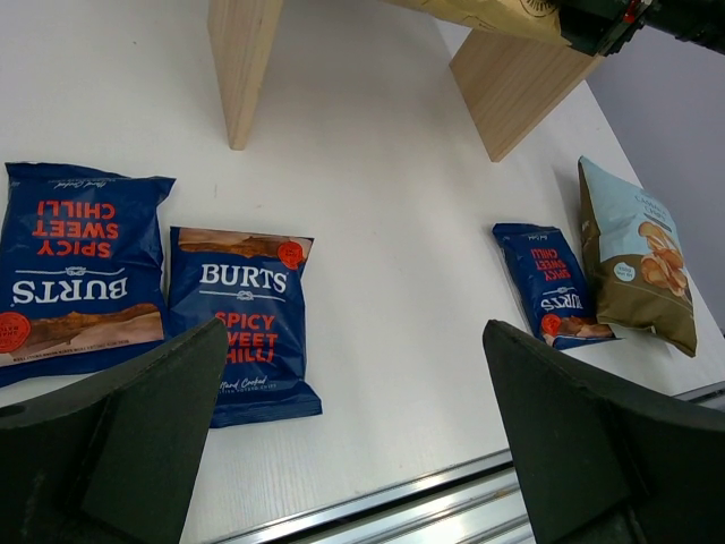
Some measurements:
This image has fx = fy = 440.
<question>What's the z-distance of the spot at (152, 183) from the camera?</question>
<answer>About 39.5 centimetres</answer>
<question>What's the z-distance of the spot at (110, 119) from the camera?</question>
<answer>About 44.7 centimetres</answer>
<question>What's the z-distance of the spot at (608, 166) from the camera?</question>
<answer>About 79.9 centimetres</answer>
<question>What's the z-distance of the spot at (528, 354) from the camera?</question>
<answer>About 11.4 centimetres</answer>
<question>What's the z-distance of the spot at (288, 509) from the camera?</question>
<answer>About 36.2 centimetres</answer>
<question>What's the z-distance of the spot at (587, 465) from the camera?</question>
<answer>About 8.5 centimetres</answer>
